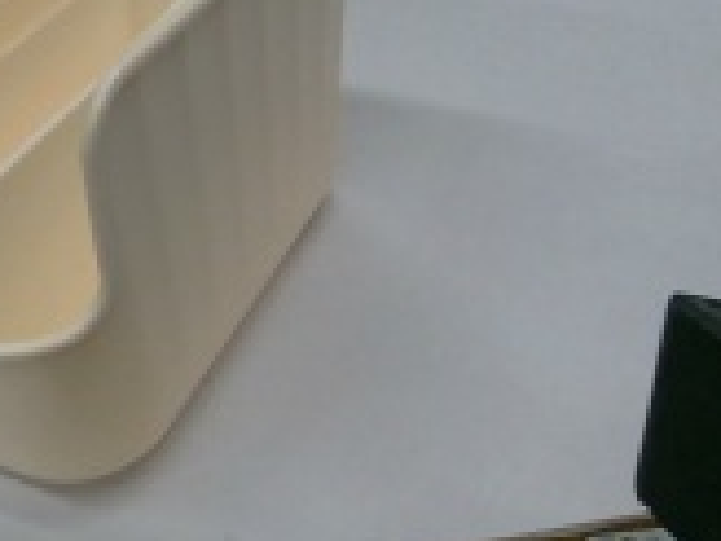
lens-to-spot at pixel <191, 332> distance (mm): 201
nearer to lens (the spot at pixel <15, 261> / the spot at pixel <402, 455>): spot at pixel <15, 261>
the spot at pixel <156, 336> depth estimate (mm): 185
nearer item, the spot at pixel <679, 68> vs the spot at pixel <6, 28>: spot at pixel <6, 28>
estimated depth of the spot at pixel <292, 10> (mm): 203
